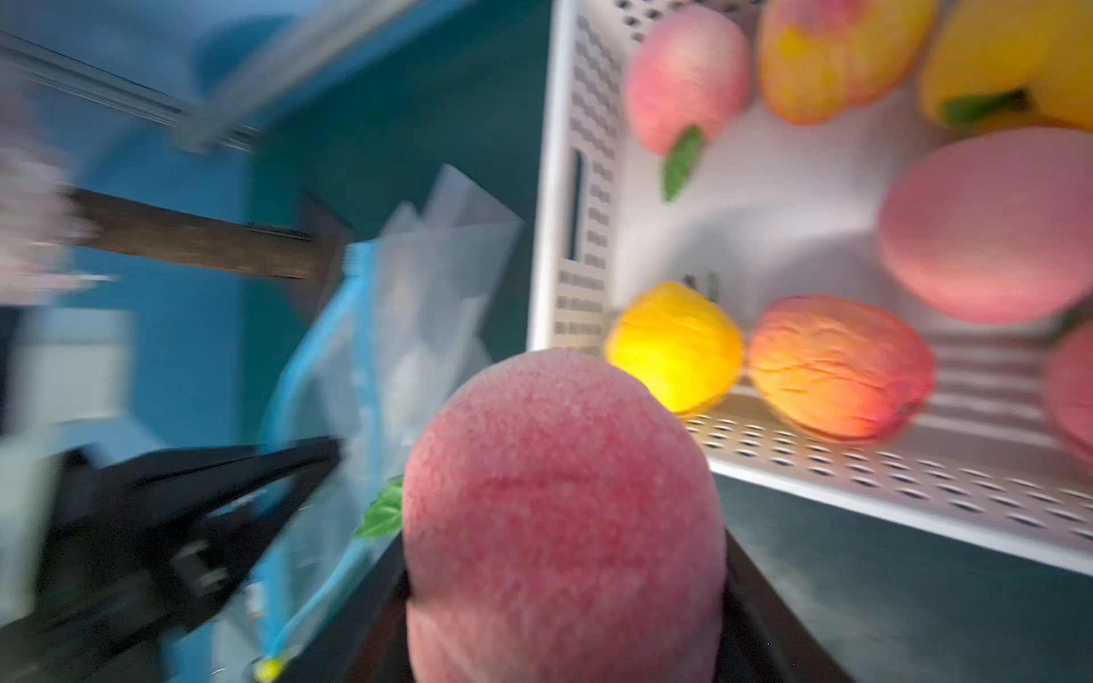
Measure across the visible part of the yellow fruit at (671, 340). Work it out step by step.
Actual span ≈ 6.8 cm
Edge pixels: (629, 307), (730, 387)
Span in the image = √((730 − 629)² + (387 − 307)²) = 129 px
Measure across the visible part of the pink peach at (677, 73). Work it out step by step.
Actual span ≈ 6.5 cm
Edge pixels: (643, 43), (730, 121)
Span in the image = √((730 − 643)² + (121 − 43)²) = 117 px
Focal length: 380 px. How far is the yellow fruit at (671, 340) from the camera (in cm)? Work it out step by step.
Distance = focal length × actual span / span in the image = 380 × 6.8 / 129 = 20.0 cm
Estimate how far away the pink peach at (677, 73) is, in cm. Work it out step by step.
Distance = focal length × actual span / span in the image = 380 × 6.5 / 117 = 21.1 cm
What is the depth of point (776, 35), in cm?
18.9
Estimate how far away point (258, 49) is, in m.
0.505
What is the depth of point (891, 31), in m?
0.169
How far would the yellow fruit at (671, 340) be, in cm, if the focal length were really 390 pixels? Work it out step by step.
Distance = focal length × actual span / span in the image = 390 × 6.8 / 129 = 20.6 cm
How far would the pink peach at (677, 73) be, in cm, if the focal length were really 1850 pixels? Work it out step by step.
Distance = focal length × actual span / span in the image = 1850 × 6.5 / 117 = 102.8 cm
